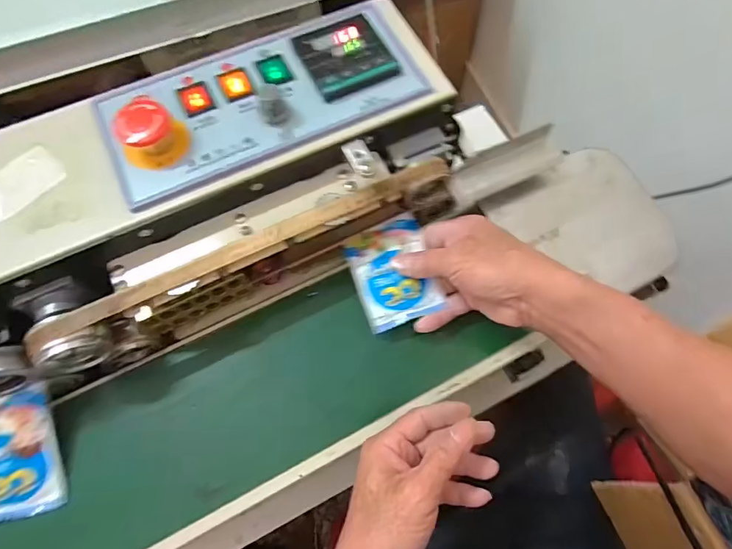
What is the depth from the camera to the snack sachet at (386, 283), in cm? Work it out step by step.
Opposite edges: (376, 227), (411, 321)
Real span across the view ≈ 9.0 cm
Span in pixels = √((411 − 376)² + (321 − 227)²) = 100 px
Focal length ≈ 420 px
Distance = focal length × real span ÷ span in pixels = 420 × 9.0 ÷ 100 = 37.8 cm
